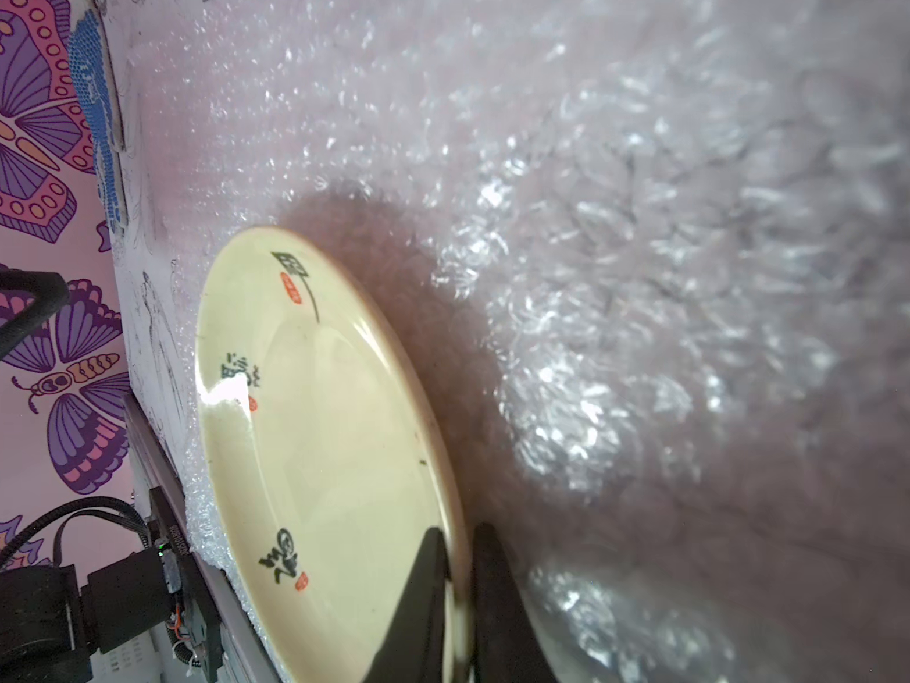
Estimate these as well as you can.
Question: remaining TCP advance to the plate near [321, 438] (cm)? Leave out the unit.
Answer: 4.8

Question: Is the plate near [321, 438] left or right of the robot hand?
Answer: left

